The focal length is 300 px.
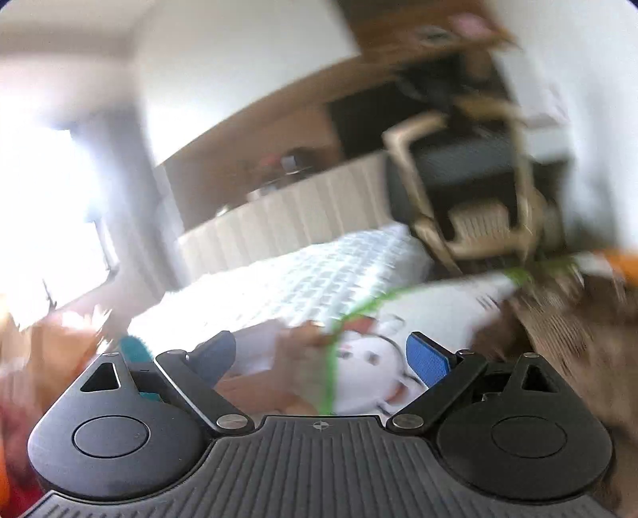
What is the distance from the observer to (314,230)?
1.636 meters

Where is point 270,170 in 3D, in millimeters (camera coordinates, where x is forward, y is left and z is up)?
(2110, 394, 694)

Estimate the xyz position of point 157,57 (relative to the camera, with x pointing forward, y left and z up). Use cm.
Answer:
(171.5, 136.8, 171.2)

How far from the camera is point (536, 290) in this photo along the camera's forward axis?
0.362 metres

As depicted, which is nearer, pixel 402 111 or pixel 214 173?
pixel 402 111

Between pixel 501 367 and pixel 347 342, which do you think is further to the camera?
pixel 347 342

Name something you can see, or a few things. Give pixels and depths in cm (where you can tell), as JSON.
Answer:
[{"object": "pink box", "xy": [56, 343]}, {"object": "garment", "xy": [570, 331], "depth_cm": 26.7}, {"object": "white quilted bed", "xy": [319, 275], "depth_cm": 89.6}]

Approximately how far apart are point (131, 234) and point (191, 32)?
1771 millimetres

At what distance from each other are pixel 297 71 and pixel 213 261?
1.447 m

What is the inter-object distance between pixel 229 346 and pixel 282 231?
1642 mm

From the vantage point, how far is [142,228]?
231.3 centimetres

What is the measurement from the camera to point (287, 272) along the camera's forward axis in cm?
106.9

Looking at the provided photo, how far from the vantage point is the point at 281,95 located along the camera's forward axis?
5.230ft

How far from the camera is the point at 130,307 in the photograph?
2.122 metres

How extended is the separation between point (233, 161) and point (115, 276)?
1.427 metres

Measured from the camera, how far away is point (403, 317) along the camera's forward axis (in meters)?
0.454

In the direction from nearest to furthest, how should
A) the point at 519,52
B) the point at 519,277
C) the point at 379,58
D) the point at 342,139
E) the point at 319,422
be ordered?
the point at 319,422 → the point at 519,277 → the point at 519,52 → the point at 379,58 → the point at 342,139

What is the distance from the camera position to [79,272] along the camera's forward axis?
1865mm
